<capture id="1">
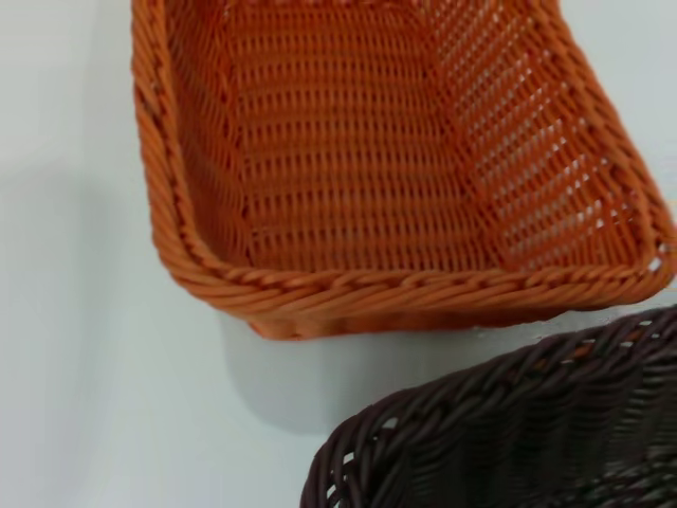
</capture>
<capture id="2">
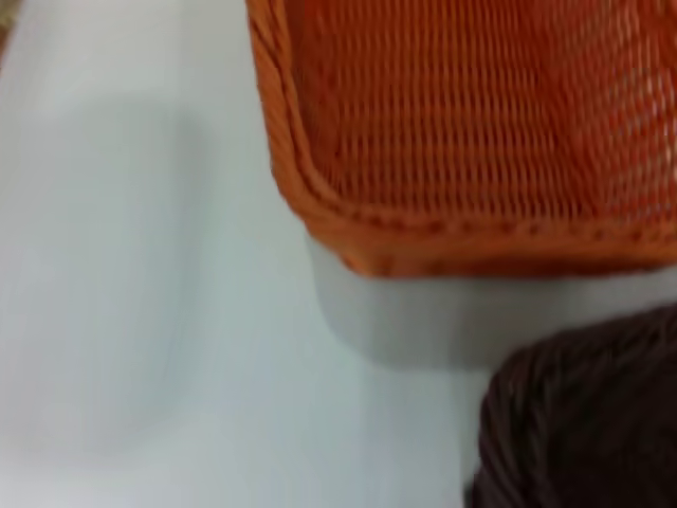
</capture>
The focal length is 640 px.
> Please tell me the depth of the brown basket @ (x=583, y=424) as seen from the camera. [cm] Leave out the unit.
26.2
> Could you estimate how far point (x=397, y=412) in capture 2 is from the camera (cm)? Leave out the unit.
26.4
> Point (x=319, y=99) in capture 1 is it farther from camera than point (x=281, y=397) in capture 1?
Yes
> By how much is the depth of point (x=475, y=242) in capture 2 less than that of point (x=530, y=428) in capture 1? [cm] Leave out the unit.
3.1
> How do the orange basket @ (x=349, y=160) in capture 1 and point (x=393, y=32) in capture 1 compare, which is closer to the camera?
orange basket @ (x=349, y=160) in capture 1
